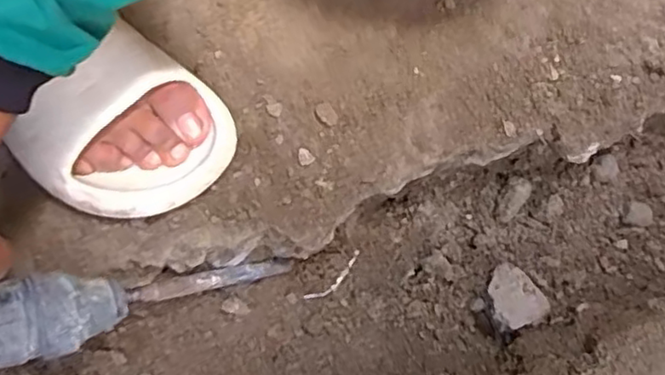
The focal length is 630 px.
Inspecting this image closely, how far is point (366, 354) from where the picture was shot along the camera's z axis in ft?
1.584

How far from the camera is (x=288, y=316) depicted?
0.486 metres

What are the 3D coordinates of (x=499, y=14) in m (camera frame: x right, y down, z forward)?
(0.131, -0.136, 0.479)

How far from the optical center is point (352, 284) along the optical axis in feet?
1.613

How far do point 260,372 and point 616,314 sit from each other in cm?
26.4

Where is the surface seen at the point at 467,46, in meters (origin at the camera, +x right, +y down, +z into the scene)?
(0.104, -0.108, 0.471)

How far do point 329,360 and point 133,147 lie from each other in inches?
8.16

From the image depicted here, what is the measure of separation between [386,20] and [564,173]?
0.632 ft

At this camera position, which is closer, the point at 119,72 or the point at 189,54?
the point at 119,72

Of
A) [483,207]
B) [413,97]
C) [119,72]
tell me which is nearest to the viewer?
[119,72]

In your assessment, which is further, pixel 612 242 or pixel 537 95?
pixel 612 242

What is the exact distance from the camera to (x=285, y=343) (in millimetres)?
482

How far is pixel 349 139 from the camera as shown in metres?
0.456

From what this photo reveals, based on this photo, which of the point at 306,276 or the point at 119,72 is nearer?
the point at 119,72

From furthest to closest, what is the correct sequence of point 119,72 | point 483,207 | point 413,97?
point 483,207 → point 413,97 → point 119,72

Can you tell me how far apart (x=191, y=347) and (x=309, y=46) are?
0.241 meters

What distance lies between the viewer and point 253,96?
1.552 feet

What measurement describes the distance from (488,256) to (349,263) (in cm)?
11.4

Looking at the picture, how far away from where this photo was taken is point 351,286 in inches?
19.36

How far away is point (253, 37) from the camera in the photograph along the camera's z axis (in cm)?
49.0

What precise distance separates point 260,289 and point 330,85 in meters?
0.162

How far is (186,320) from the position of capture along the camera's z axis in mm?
479

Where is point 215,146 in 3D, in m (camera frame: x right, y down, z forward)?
(-0.076, -0.028, 0.435)
